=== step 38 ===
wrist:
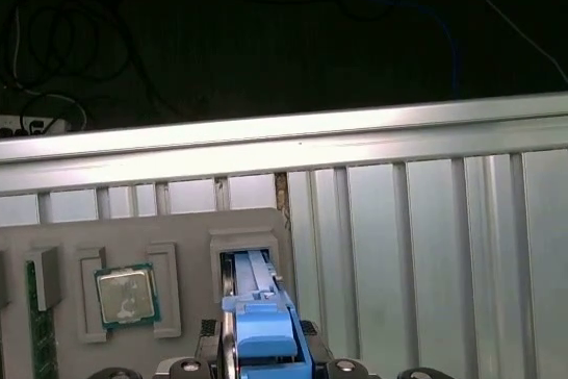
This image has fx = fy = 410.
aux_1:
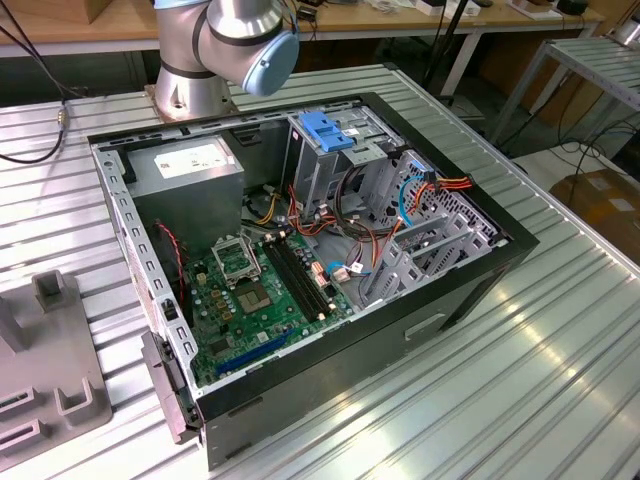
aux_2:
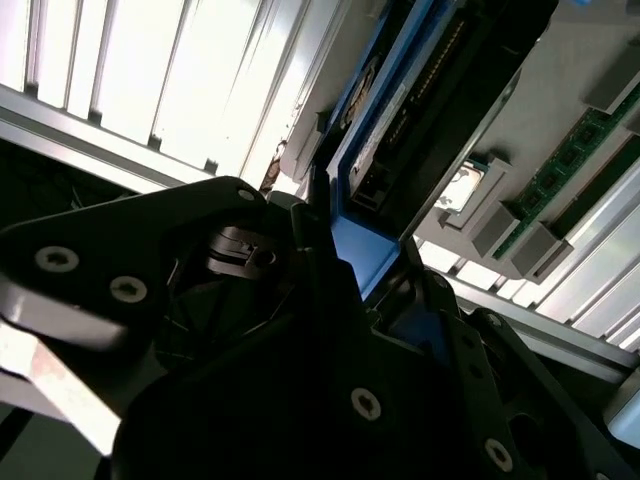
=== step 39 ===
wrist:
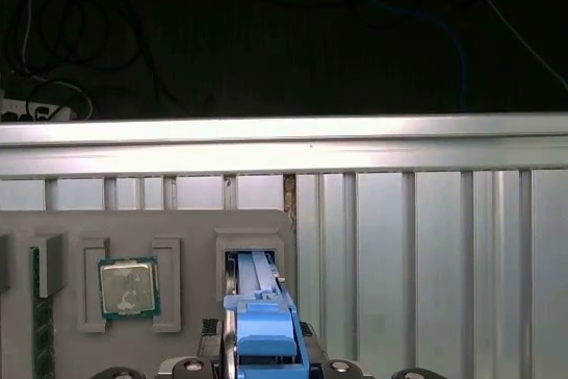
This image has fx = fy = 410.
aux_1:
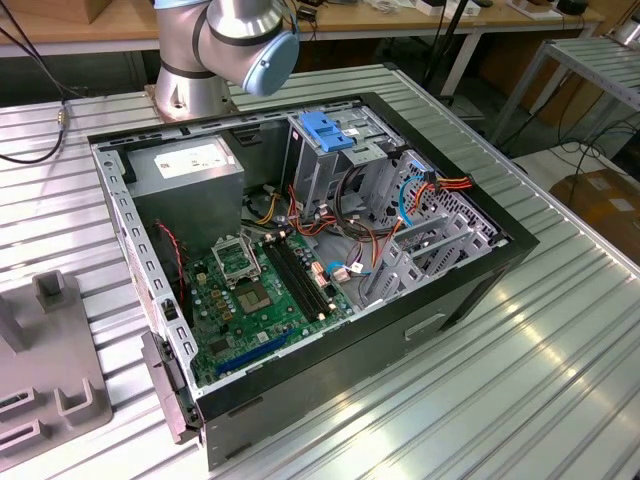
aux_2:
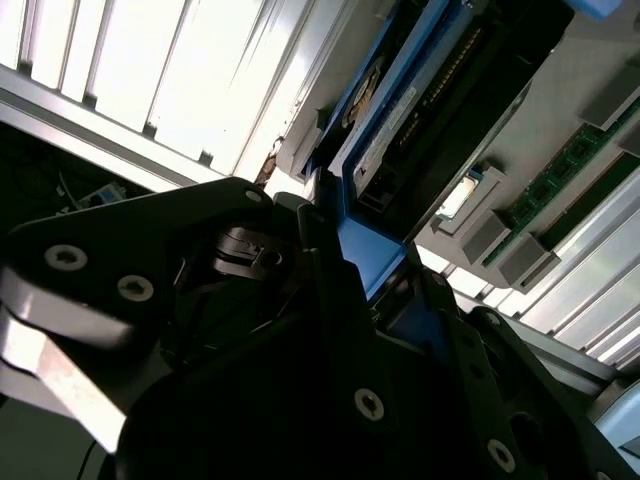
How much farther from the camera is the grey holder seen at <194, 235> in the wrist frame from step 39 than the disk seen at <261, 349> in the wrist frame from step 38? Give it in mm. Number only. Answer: 147
